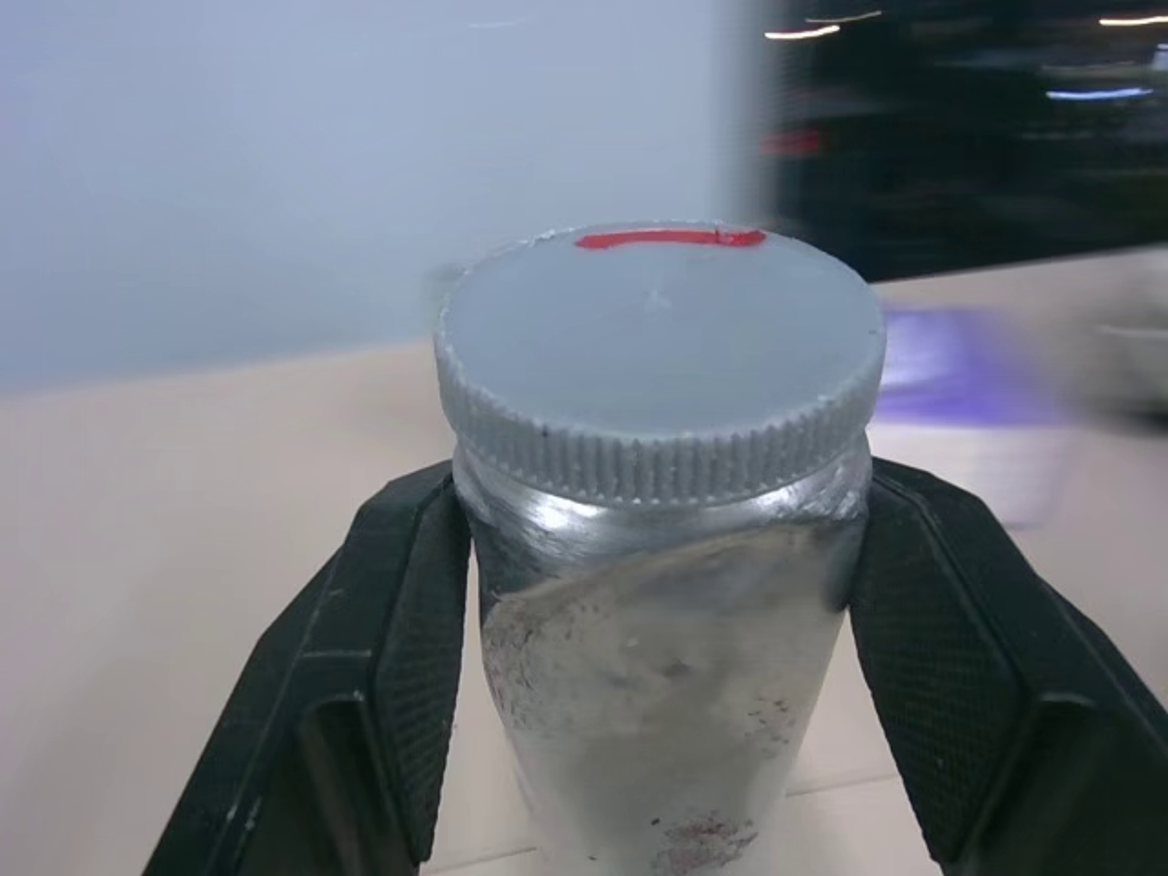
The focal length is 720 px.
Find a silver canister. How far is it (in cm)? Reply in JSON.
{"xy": [659, 387], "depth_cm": 7.0}
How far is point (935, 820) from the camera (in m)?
0.070
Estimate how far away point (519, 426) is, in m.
0.067
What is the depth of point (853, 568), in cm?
8.7
